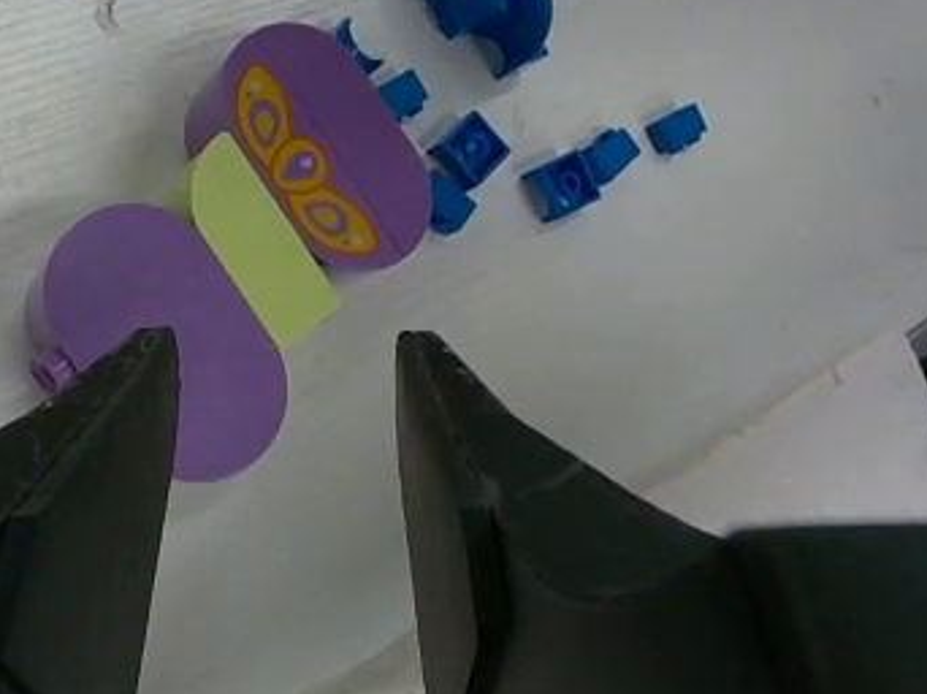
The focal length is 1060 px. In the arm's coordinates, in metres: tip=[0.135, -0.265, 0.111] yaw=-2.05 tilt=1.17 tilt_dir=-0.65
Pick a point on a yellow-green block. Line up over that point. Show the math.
Yellow-green block: at (237, 215)
Where the gripper would land: (141, 413)
Offset right in the picture ≈ 0.013 m
Offset up in the picture ≈ 0.040 m
Picture right, in the arm's axes = (cos(yaw), sin(yaw)) = (cos(-2.05), sin(-2.05)) = (-0.461, -0.887)
Picture up, in the arm's axes = (-sin(yaw), cos(yaw)) = (0.887, -0.461)
Move = offset right * picture right + offset up * picture up = 0.013 * (-0.461, -0.887) + 0.040 * (0.887, -0.461) = (0.029, -0.030) m
Goal = tip + move = (0.135, -0.265) + (0.029, -0.030) = (0.164, -0.295) m
Length of the move = sqrt(0.029^2 + (-0.030)^2) = 0.042 m
Lined up already (within 0.02 m)? 0.042 >= 0.02, so no
